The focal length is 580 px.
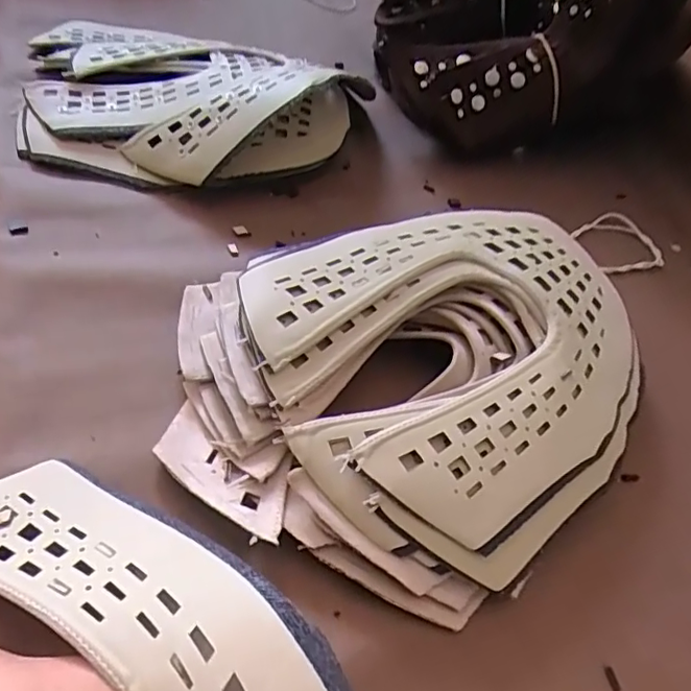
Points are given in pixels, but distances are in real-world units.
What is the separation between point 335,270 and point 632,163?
0.342 m

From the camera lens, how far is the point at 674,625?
0.308 metres

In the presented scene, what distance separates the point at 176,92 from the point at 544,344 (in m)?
0.324

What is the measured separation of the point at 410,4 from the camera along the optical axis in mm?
557

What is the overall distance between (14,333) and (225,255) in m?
0.144

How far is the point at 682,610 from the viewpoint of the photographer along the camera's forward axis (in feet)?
1.032

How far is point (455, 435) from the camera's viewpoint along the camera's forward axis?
28.9 centimetres

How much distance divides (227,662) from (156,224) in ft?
0.967

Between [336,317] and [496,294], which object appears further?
[496,294]

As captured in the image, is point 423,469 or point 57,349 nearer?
point 423,469

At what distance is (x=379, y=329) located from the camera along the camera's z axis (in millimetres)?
328

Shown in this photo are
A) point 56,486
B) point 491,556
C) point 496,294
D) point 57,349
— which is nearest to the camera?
point 56,486

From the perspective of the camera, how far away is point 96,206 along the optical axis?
380 millimetres

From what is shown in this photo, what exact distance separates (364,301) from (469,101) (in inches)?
9.85

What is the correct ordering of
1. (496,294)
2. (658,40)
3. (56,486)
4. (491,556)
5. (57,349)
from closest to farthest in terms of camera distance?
(56,486) < (491,556) < (57,349) < (496,294) < (658,40)

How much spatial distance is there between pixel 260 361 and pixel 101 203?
7.49 inches

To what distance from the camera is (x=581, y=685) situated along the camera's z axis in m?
0.276

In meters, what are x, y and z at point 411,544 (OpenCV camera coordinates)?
(0.028, 0.090, 0.268)

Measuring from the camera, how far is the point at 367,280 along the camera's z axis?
0.341 meters

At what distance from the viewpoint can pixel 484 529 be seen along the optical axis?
27.3cm

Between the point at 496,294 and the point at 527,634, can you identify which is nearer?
the point at 527,634

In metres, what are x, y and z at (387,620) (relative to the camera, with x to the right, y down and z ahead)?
(0.018, 0.124, 0.266)

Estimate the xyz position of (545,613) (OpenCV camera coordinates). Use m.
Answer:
(0.092, 0.126, 0.289)
